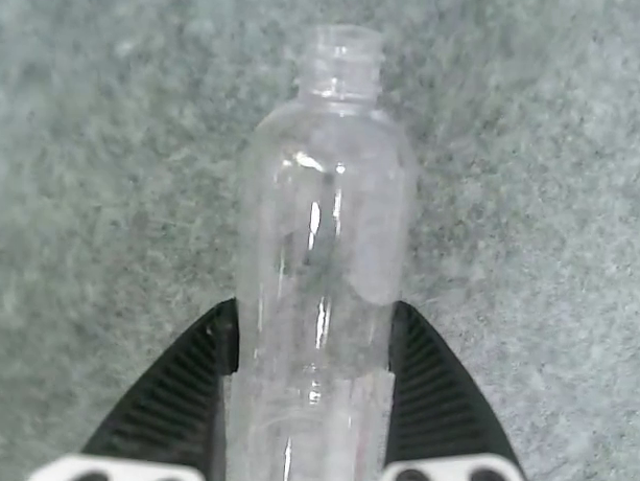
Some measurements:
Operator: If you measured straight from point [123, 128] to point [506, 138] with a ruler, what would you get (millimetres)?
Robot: 111
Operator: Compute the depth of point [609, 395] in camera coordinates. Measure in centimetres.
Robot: 18.8
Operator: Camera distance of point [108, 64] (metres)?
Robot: 0.117
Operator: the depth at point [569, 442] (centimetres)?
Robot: 18.9
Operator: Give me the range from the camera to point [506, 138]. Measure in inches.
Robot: 5.8
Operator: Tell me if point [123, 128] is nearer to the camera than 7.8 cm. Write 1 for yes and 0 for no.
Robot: 0
